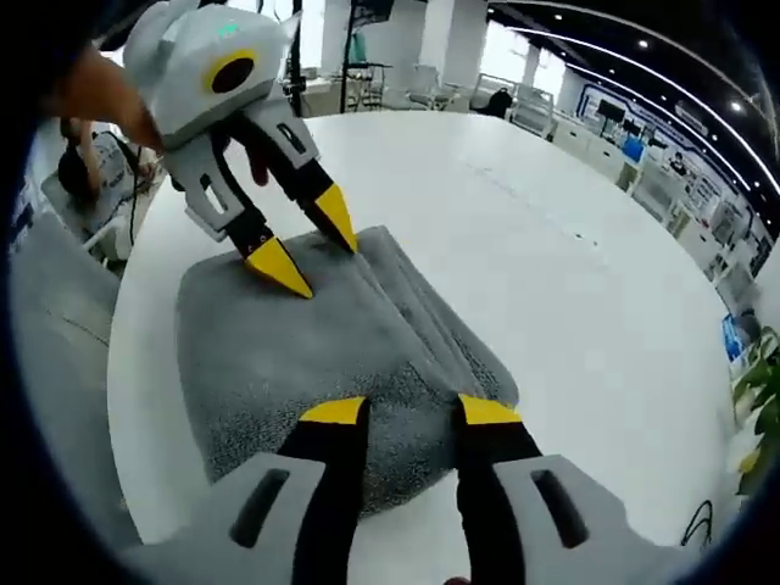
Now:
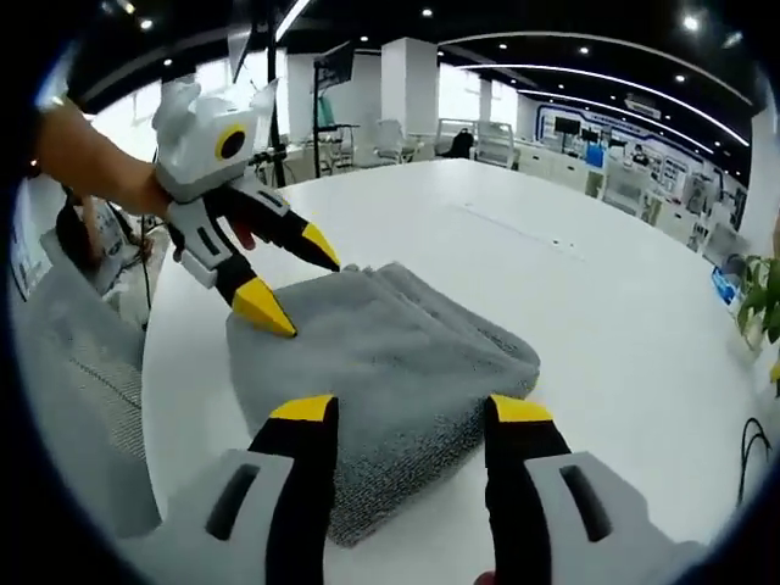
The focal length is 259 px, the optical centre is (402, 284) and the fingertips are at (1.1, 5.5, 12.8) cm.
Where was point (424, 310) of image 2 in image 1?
[395, 305]
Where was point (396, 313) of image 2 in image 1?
[367, 305]
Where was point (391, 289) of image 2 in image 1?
[366, 271]
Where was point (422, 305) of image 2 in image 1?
[394, 297]
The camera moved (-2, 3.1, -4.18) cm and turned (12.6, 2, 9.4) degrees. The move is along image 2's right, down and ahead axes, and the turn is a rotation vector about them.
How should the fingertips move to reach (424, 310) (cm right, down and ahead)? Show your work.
Match in image 1: (395, 305)
Lens distortion: small
With the camera's turn undone = (395, 305) rotated by (-12.6, -2, -9.4) degrees = (394, 366)
Parallax in y = 366 − 310 = 56 px
Pixels from centre = 366 − 284 = 82 px
Depth = (focal length × move down − pixels from centre × move ahead) / parallax = (259 × 3.1 − 82 × (-4.18)) / 56 = (802.9 − (-342.76)) / 56 = 1145.66 / 56 = 20.5 cm
Right of the camera = (x − centre x) × depth / focal length = (424 − 402) × 20.5 / 259 = 1.7 cm
Down from the camera = (y − centre y) × depth / focal length = (310 − 284) × 20.5 / 259 = 2.1 cm
From the fingertips = (right, down, depth) − fingertips = (1.7, 2.1, 20.5) − (1.1, 5.5, 12.8) = (0.6, -3.4, 7.7) cm
Between the fingers? no
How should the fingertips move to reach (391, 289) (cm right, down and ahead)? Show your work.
Match in image 1: (366, 271)
Lens distortion: small
With the camera's turn undone = (366, 271) rotated by (-12.6, -2, -9.4) degrees = (359, 335)
Parallax in y = 335 − 289 = 46 px
Pixels from centre = 335 − 284 = 51 px
Depth = (focal length × move down − pixels from centre × move ahead) / parallax = (259 × 3.1 − 51 × (-4.18)) / 46 = (802.9 − (-213.18)) / 46 = 1016.08 / 46 = 22.1 cm
Right of the camera = (x − centre x) × depth / focal length = (391 − 402) × 22.1 / 259 = -0.9 cm
Down from the camera = (y − centre y) × depth / focal length = (289 − 284) × 22.1 / 259 = 0.4 cm
From the fingertips = (right, down, depth) − fingertips = (-0.9, 0.4, 22.1) − (1.1, 5.5, 12.8) = (-2.0, -5.1, 9.3) cm
Between the fingers? no
